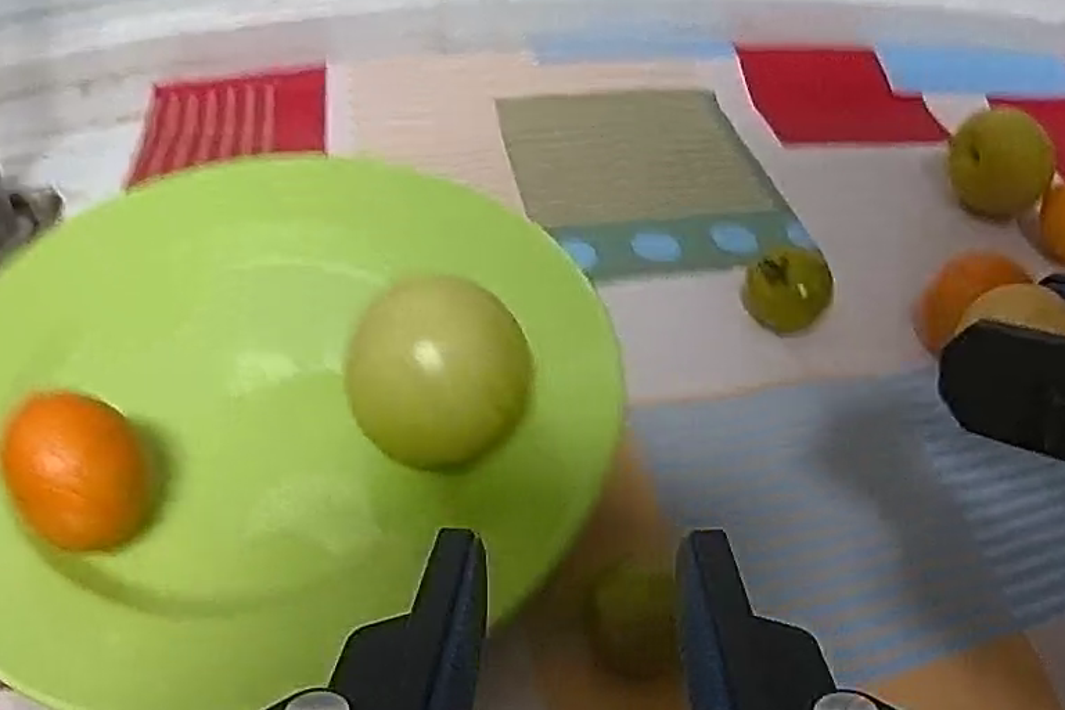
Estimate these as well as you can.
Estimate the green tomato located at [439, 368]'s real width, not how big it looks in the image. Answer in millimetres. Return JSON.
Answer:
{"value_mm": 49}
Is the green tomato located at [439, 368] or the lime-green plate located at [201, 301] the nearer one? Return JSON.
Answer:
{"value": "green tomato"}
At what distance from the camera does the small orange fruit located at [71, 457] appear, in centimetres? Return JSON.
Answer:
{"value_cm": 17.7}
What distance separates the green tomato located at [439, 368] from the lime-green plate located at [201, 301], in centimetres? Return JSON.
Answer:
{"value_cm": 11.7}
